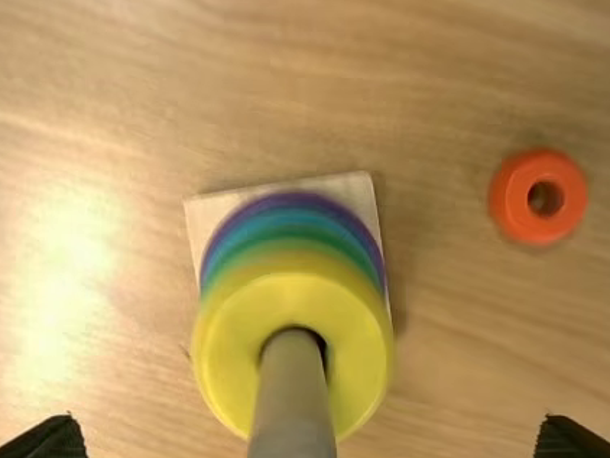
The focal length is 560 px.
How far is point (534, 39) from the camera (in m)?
0.261
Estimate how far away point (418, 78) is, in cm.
26.1
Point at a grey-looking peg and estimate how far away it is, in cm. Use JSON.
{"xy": [291, 421], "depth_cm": 9.0}
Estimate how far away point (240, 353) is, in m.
0.130
